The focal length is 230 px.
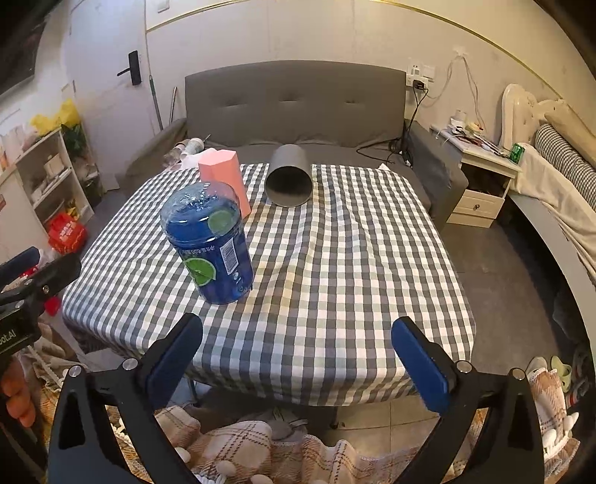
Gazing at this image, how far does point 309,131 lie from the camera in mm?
1025

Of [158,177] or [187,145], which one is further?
[187,145]

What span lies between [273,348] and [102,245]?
0.34m

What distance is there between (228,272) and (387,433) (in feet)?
2.15

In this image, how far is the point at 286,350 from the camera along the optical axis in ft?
0.63

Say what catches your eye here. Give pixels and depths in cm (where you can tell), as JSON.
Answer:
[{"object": "checked table", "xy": [335, 261], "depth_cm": 26.6}, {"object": "nightstand", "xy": [484, 179], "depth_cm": 99.6}, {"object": "plaid blanket", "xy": [242, 447]}, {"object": "grey cup", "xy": [289, 181], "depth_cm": 37.2}]

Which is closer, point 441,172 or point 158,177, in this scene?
point 158,177

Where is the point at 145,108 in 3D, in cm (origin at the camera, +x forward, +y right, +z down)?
(103.2, -99.1, -91.9)

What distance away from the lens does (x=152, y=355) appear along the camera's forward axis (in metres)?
0.07

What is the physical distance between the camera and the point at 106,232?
1.031 feet

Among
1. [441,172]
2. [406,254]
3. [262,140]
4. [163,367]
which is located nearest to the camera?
[163,367]

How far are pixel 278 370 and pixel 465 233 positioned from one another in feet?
4.27

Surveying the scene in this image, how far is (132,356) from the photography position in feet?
0.65

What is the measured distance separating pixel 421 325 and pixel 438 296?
0.158 ft

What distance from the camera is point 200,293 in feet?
0.76

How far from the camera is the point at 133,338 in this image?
0.616 ft

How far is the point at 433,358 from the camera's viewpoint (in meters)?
0.07

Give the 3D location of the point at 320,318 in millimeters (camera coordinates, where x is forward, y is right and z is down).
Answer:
(214, 22, 66)
